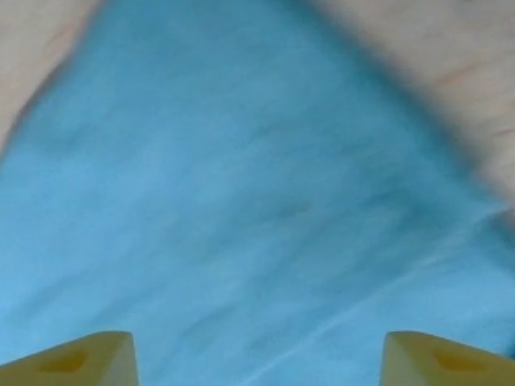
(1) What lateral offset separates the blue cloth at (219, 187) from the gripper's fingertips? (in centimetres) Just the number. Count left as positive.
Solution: 1.0
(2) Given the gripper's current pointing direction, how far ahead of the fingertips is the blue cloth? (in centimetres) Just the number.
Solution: 8.4
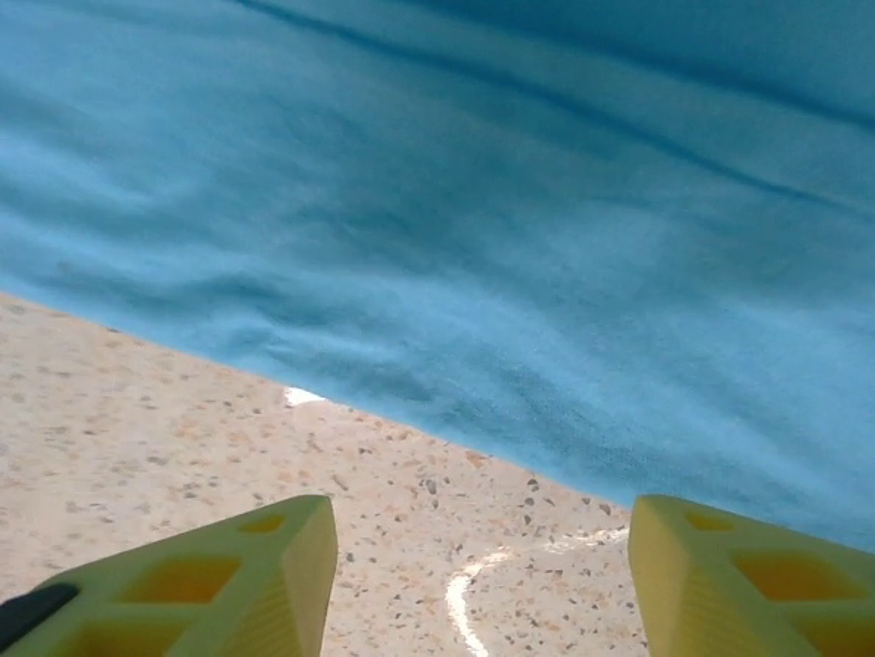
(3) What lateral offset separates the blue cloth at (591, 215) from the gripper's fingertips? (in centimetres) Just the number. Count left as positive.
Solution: -2.3
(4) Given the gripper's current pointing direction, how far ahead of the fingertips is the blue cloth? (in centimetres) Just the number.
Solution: 5.0
